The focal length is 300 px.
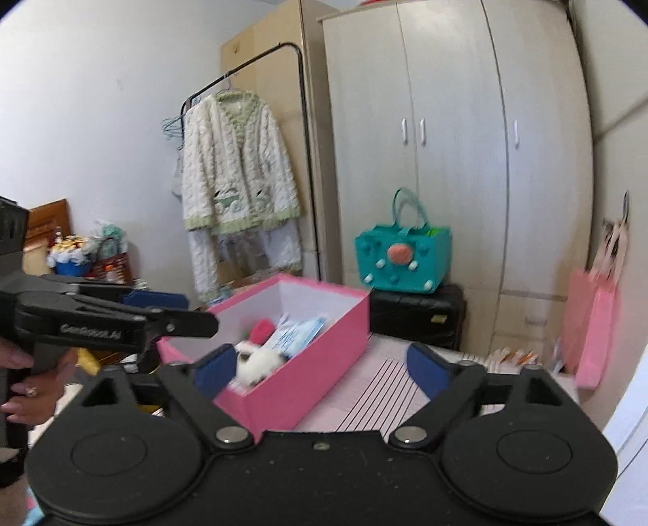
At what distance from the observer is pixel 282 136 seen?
55.32 inches

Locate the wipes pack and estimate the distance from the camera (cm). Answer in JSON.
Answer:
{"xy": [297, 335], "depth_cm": 46.8}

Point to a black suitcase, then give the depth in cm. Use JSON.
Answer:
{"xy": [416, 315], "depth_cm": 102.2}

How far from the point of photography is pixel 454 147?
0.957 m

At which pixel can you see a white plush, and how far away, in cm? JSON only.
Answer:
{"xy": [259, 364], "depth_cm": 40.5}

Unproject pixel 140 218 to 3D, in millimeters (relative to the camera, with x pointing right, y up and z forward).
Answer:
(-1036, 356, 1494)

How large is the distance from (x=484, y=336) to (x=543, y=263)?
402 mm

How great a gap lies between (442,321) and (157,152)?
171.4 centimetres

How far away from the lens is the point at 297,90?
4.279 feet

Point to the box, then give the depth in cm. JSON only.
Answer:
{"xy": [308, 380], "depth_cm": 38.4}

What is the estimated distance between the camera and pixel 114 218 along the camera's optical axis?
136.9cm

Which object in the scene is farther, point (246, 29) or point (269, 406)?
point (246, 29)

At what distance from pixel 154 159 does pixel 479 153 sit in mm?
1659

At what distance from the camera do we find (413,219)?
1140 mm

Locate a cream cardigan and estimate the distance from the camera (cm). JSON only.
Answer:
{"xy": [238, 174], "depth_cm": 123.6}

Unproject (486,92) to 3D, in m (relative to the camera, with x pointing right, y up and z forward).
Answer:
(0.595, 0.676, 0.809)

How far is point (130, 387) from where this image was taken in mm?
71

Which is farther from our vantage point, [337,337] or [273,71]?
[273,71]

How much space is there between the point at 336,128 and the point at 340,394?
3.617ft

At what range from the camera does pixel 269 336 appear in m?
0.543

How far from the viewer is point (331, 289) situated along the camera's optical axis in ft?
1.794

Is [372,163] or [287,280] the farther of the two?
[372,163]
